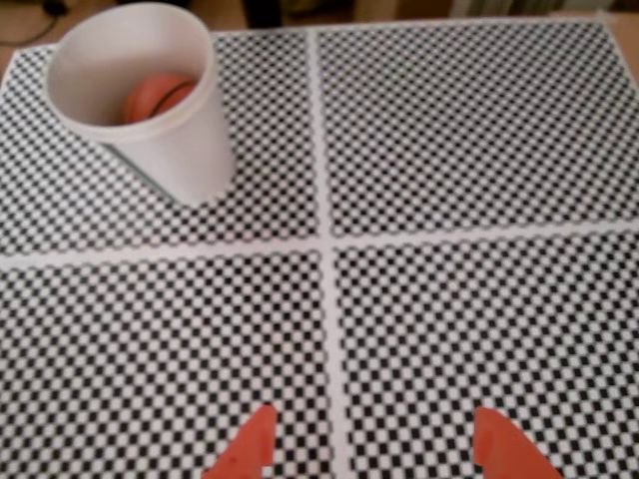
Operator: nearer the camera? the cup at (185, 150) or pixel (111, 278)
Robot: The cup at (185, 150)
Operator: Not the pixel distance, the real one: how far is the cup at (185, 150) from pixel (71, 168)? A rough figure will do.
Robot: Approx. 116 mm
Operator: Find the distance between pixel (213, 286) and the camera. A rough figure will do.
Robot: Approx. 229 mm
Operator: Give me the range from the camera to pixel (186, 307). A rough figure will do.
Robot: Approx. 225 mm
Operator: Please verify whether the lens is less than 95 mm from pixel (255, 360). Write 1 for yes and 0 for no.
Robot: 0
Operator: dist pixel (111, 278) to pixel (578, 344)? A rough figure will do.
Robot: Approx. 305 mm
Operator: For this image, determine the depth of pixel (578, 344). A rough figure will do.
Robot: Approx. 221 mm
